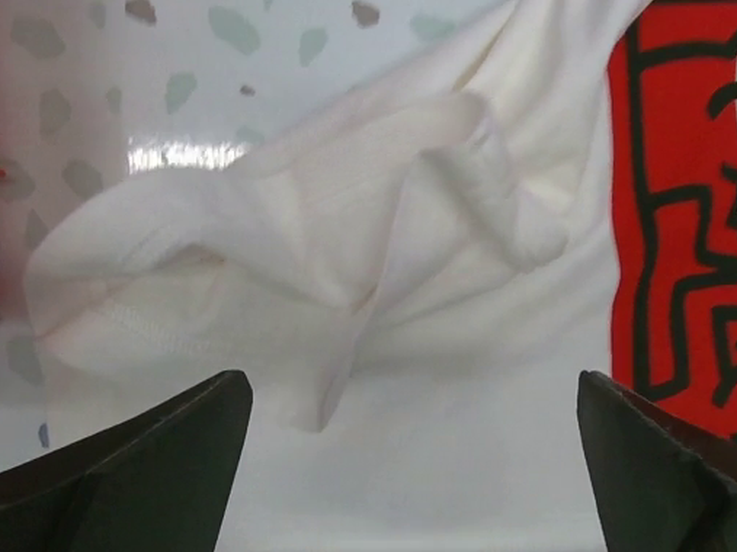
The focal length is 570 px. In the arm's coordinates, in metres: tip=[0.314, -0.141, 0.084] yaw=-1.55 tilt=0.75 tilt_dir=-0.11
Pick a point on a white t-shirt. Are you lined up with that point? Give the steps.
White t-shirt: at (401, 269)
Where the gripper would land if it went straight down: (396, 331)
Error right in the image: about 0.002 m
Error up in the image: about 0.024 m
Image right, in the arm's axes = (cos(yaw), sin(yaw)) = (cos(-1.55), sin(-1.55)) = (0.021, -1.000)
Image up, in the arm's axes = (-sin(yaw), cos(yaw)) = (1.000, 0.021)
Move = error right * image right + error up * image up = 0.002 * (0.021, -1.000) + 0.024 * (1.000, 0.021) = (0.024, -0.001) m
Target = tip + move = (0.314, -0.141) + (0.024, -0.001) = (0.338, -0.142) m
Length of the move = sqrt(0.024^2 + (-0.001)^2) = 0.024 m
Lined up (within 0.02 m)? 0.024 >= 0.02, so no
